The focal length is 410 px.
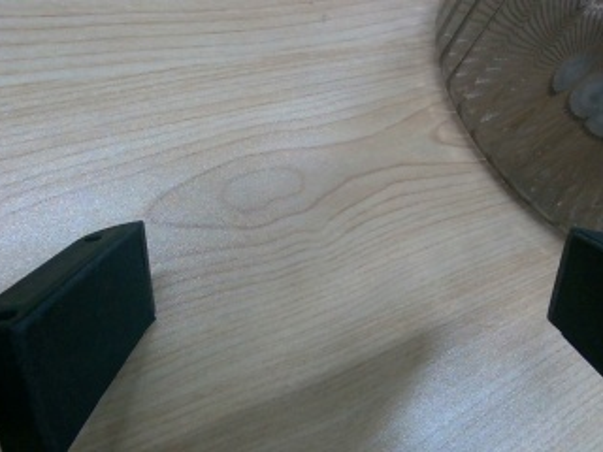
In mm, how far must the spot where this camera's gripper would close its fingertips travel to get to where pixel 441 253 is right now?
31

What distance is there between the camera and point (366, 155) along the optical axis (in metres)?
0.131

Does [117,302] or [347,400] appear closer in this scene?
[117,302]

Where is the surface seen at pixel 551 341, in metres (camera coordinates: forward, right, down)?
(0.119, 0.075, 0.035)

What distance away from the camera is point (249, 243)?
4.29 inches

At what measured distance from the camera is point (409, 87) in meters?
0.150

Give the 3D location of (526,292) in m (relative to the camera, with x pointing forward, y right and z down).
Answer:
(0.125, 0.070, 0.021)

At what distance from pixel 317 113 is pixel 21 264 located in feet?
0.299

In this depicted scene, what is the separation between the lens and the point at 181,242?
105 millimetres

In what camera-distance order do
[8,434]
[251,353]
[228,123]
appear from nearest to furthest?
[8,434] → [251,353] → [228,123]

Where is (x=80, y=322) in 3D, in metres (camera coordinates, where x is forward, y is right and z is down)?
(0.063, -0.034, 0.015)

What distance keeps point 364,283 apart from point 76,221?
75 millimetres

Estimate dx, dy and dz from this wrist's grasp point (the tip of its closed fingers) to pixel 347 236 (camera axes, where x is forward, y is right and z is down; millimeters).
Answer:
(4, 1, -5)

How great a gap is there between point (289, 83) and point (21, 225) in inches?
3.40

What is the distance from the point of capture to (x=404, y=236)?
0.401 ft

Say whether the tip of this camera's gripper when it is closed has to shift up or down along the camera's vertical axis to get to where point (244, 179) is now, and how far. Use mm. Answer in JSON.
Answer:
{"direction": "up", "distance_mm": 21}

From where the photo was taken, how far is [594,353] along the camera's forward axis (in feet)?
0.256

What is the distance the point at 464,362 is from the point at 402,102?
89mm

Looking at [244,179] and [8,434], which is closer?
[8,434]

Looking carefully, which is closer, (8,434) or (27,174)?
(8,434)

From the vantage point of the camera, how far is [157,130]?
0.381ft

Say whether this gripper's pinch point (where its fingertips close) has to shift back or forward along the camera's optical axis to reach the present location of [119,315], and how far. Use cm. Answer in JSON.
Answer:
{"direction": "back", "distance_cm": 4.0}

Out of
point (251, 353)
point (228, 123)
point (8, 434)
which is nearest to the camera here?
point (8, 434)

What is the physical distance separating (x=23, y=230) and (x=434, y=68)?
0.146 metres

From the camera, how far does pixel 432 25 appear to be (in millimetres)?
169

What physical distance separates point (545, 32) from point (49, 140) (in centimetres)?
13.8

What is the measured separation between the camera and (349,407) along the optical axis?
98 millimetres
